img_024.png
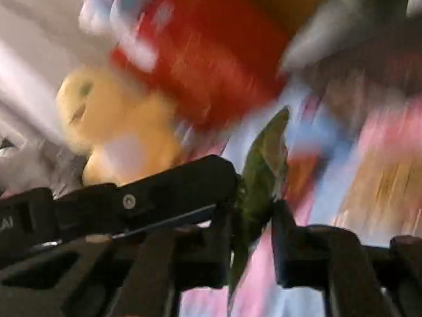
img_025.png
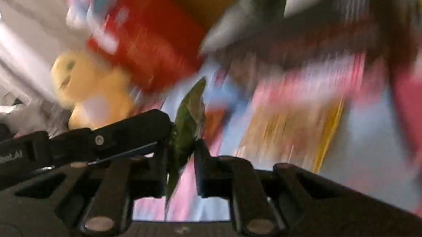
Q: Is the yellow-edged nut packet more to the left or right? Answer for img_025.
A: right
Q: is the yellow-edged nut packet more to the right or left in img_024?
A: right
